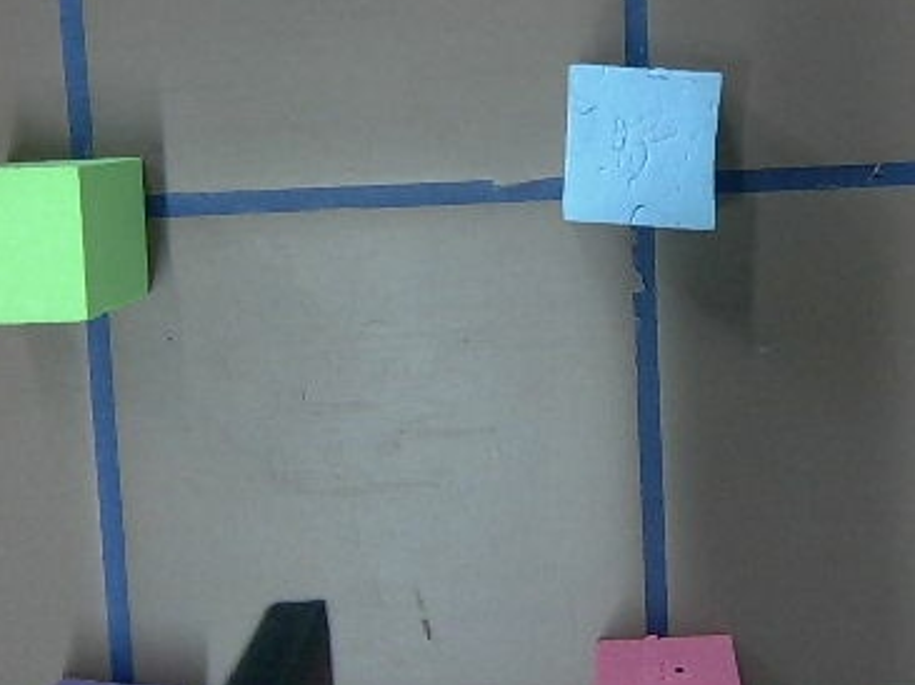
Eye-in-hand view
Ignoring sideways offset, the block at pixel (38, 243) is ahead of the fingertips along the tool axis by 29.4cm.
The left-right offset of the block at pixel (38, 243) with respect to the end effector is 22.9cm left.
